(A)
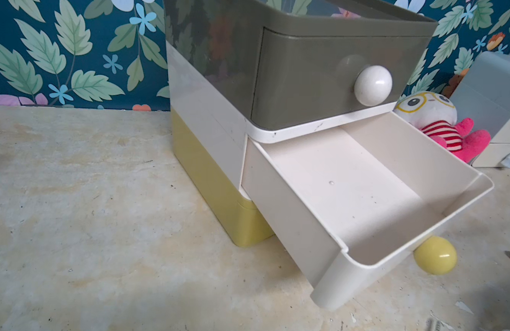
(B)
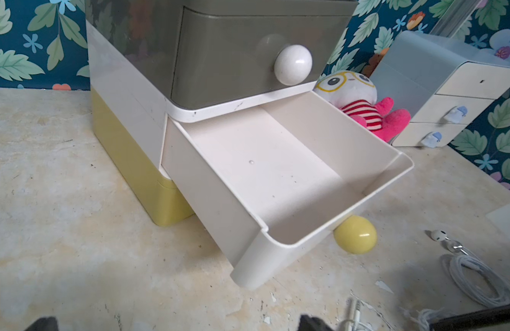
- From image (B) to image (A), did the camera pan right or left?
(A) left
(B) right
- (A)
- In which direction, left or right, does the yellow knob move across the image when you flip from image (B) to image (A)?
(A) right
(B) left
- (A)
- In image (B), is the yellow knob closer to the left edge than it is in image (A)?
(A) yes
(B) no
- (A)
